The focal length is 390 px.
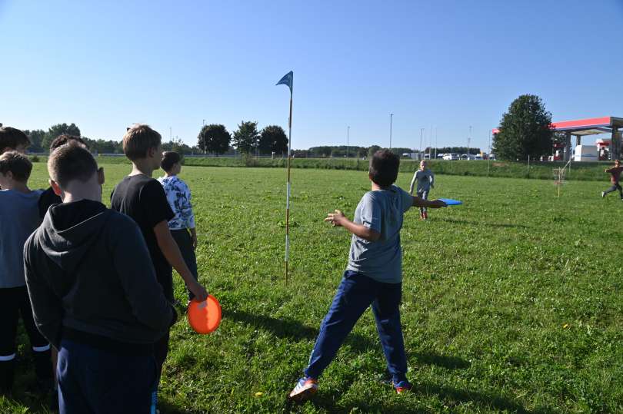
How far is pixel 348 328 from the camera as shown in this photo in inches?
133

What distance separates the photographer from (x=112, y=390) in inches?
75.1

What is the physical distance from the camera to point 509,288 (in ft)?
20.6

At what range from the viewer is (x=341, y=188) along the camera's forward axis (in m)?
22.0

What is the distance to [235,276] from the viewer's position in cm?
652

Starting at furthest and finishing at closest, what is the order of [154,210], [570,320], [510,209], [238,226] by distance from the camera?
1. [510,209]
2. [238,226]
3. [570,320]
4. [154,210]

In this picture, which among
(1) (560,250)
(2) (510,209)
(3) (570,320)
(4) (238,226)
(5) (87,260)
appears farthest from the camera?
(2) (510,209)

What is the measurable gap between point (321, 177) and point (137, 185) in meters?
29.6

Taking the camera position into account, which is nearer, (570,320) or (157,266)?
(157,266)

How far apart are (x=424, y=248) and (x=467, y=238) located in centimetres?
168

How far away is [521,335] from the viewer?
15.5 feet

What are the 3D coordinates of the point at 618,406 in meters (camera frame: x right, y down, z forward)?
(2.67, 1.74, 3.43)

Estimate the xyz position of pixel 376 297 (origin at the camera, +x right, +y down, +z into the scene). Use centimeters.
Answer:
(58, 80, 349)

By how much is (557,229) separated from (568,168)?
35.5 metres

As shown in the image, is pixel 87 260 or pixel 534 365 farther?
pixel 534 365

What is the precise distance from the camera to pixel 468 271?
718 cm

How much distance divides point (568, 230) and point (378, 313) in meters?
10.2

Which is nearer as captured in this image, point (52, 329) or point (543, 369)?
point (52, 329)

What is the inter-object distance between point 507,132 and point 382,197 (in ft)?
202

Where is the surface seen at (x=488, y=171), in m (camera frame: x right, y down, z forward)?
(19.62, -3.92, 43.59)

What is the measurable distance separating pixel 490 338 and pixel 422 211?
8.14 m

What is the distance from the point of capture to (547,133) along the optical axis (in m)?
55.9

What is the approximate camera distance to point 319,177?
105 ft
